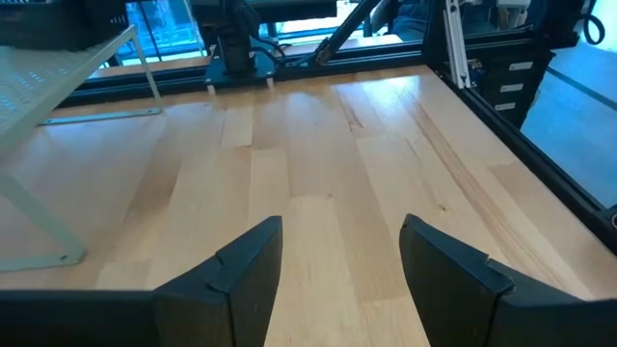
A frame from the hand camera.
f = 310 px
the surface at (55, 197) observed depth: 38.6 cm
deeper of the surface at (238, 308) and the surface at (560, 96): the surface at (560, 96)
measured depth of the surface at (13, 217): 36.4 cm
